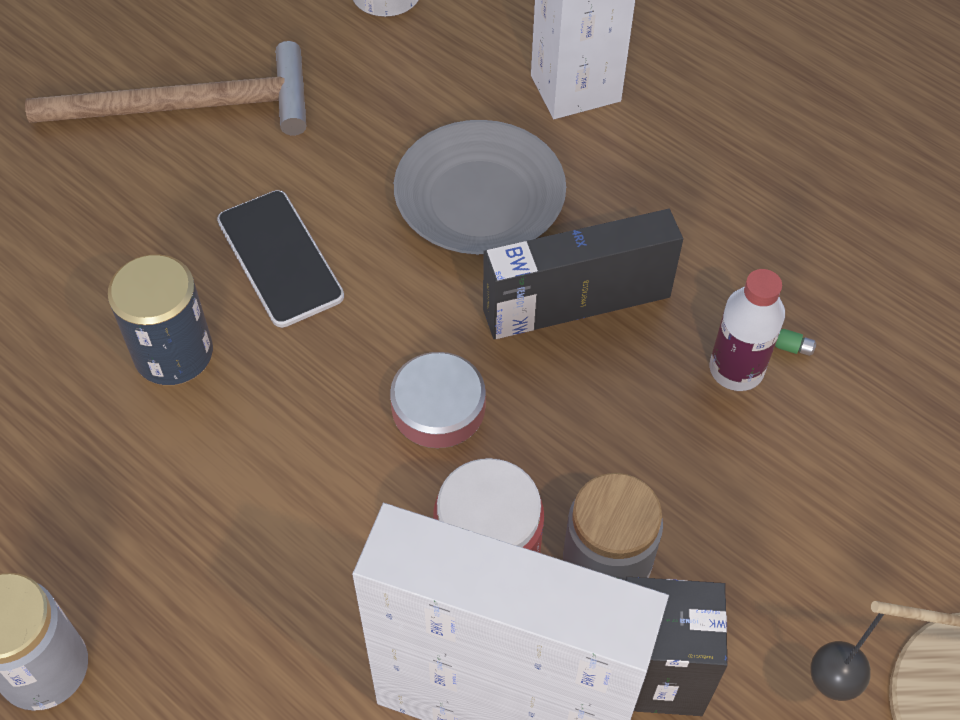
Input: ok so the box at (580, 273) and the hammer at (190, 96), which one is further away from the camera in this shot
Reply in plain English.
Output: The hammer is further away.
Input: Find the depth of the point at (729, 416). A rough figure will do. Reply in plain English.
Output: Roughly 1.21 meters.
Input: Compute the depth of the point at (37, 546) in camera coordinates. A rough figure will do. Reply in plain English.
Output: 1.14 meters.
